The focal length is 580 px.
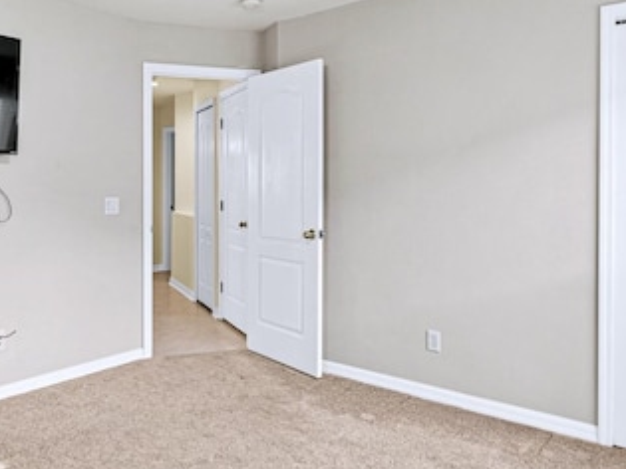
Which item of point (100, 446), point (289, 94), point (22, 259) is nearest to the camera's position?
point (100, 446)

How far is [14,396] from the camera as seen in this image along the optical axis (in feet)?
11.0

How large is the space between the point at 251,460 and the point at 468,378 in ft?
4.78

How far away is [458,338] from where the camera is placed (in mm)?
3644

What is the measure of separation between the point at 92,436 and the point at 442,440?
5.91 ft

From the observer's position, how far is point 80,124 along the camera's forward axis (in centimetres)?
369

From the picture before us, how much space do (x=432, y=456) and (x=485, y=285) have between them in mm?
1036

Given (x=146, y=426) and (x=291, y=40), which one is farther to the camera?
(x=291, y=40)

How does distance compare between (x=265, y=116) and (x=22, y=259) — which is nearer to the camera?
(x=22, y=259)

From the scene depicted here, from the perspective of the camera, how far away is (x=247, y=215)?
4.54 m

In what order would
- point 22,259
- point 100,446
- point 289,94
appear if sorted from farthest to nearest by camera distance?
point 289,94 → point 22,259 → point 100,446

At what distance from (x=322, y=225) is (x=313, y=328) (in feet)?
2.33

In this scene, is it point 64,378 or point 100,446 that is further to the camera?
point 64,378

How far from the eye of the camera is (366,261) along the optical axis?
3.97 meters

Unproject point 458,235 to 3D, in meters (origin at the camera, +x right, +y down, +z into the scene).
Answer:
(0.82, 0.00, 3.60)

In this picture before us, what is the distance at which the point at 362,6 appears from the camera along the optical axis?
385 cm

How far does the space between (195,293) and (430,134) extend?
3.61 meters

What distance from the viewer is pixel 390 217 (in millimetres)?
3847

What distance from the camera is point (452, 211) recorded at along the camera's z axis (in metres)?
3.61

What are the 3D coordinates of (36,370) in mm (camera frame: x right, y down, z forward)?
(-1773, 874, 3521)

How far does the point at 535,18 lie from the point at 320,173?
1.51m

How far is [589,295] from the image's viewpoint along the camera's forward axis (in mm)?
3264

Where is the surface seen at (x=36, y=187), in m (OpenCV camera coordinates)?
(-1.77, -0.30, 3.45)
